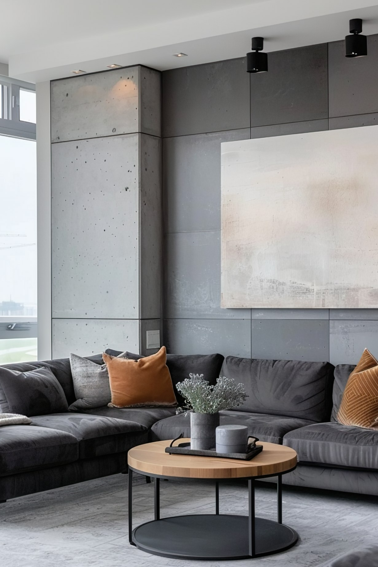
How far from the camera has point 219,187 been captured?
647cm

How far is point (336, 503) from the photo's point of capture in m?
4.78

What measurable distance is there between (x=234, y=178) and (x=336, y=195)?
34.1 inches

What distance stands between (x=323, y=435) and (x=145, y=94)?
325 cm

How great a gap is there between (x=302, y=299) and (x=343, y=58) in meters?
1.73

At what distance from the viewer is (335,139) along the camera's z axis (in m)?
5.86

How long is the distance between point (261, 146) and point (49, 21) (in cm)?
181

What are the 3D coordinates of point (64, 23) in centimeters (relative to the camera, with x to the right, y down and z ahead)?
(-92, -191, 607)

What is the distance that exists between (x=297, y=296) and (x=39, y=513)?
8.21 ft

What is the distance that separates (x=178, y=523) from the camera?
4.19m

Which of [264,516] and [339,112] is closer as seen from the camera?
[264,516]

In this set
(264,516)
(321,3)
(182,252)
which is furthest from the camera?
(182,252)

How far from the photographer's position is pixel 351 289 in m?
5.72

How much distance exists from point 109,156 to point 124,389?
203 cm

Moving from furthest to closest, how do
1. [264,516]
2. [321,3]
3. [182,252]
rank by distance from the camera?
1. [182,252]
2. [321,3]
3. [264,516]

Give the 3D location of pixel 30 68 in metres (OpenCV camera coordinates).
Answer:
(-1.31, -1.77, 6.77)

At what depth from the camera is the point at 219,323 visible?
643 cm

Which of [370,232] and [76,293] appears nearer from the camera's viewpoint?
[370,232]

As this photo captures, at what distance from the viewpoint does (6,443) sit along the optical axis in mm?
4323

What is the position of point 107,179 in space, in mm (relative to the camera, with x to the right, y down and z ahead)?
(-670, -852, 6722)

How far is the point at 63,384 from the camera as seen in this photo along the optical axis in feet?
19.2

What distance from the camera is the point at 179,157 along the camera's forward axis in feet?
22.0

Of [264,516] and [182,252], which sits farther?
[182,252]
